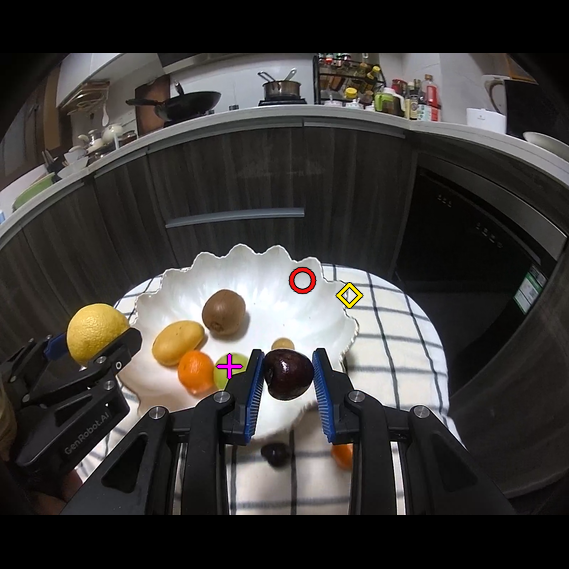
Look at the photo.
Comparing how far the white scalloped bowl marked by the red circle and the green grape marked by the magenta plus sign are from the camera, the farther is the white scalloped bowl.
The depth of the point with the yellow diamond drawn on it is 34.5 cm.
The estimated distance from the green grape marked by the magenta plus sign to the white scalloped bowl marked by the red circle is 15.9 cm.
